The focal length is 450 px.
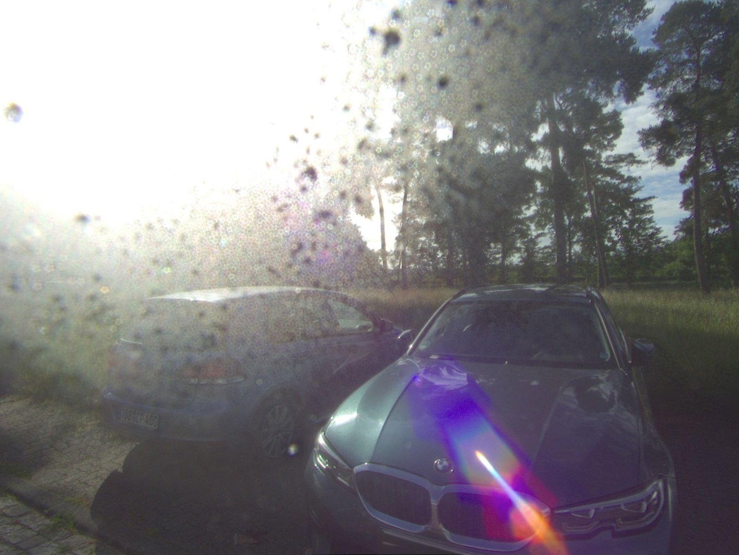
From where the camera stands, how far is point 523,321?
3.54 m

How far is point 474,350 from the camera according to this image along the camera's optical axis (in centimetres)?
432

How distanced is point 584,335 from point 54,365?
6.90 m

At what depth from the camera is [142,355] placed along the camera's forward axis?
360 centimetres

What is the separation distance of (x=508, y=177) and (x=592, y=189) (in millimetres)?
46294

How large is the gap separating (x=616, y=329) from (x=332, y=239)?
70.2ft

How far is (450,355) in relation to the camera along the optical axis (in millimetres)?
4374

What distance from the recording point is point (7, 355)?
6.84 meters

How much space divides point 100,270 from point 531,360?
5541 cm

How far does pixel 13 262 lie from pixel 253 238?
55.5 meters

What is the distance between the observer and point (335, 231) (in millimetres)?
23844

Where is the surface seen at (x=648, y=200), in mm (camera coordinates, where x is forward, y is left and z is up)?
(45412, -27579, 7367)

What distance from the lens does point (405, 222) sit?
50363mm

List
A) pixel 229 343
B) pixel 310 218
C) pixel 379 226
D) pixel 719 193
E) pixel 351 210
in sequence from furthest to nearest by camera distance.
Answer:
pixel 719 193 > pixel 379 226 > pixel 310 218 > pixel 351 210 > pixel 229 343

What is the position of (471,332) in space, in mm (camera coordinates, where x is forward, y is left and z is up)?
(4415, -993, -515)

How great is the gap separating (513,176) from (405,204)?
43382 mm

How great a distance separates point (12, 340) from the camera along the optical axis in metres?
7.40

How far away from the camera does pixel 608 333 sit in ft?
10.3

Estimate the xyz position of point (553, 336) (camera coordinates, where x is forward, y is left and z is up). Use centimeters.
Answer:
(406, -163, -51)

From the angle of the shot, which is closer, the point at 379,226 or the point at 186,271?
the point at 379,226

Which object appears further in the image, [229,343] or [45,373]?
[45,373]

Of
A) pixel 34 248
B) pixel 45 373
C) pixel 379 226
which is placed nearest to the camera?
pixel 45 373

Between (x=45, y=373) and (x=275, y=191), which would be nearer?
(x=45, y=373)
